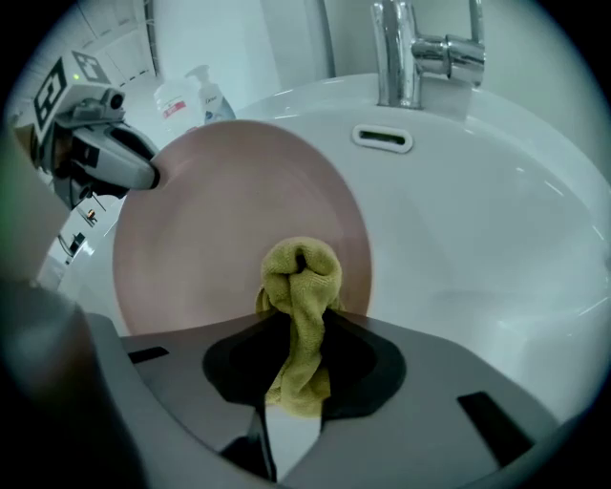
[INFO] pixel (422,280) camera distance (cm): 11.8
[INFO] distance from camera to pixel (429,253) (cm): 11.6
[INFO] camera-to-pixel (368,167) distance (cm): 12.4
